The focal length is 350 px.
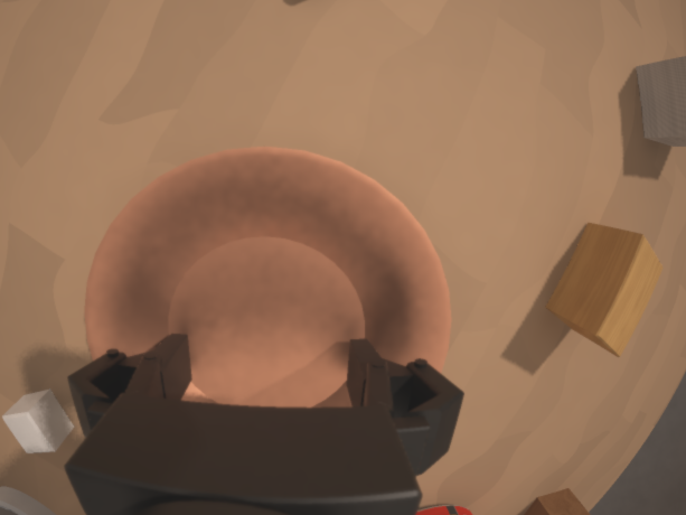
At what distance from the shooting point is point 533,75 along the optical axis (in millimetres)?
140

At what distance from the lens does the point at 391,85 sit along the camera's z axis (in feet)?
0.430

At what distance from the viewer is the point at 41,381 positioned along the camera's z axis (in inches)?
5.15

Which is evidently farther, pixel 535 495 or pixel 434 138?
pixel 535 495

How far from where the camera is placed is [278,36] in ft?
0.391

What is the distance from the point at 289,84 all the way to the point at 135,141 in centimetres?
6.6

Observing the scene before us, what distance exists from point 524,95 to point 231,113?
0.134 m

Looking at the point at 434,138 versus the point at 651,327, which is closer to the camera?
the point at 434,138

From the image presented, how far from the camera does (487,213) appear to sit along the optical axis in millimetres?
150

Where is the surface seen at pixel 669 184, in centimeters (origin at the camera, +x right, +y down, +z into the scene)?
(23.8, -5.0, 17.2)

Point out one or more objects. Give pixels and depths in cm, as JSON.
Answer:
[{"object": "cube", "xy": [38, 422], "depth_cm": 11.3}, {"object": "plate", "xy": [268, 277], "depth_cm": 13.5}, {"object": "block", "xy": [607, 286], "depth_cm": 13.4}]

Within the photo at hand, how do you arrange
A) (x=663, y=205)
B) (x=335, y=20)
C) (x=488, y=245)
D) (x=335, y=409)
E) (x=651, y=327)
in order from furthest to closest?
(x=651, y=327), (x=663, y=205), (x=488, y=245), (x=335, y=20), (x=335, y=409)

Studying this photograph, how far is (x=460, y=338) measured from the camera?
0.161 m

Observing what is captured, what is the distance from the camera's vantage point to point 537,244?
0.519 feet

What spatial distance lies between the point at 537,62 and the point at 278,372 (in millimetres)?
194

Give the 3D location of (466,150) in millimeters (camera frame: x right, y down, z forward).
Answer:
(54, -46, 142)

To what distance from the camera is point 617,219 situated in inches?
6.55

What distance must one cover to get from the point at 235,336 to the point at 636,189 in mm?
244
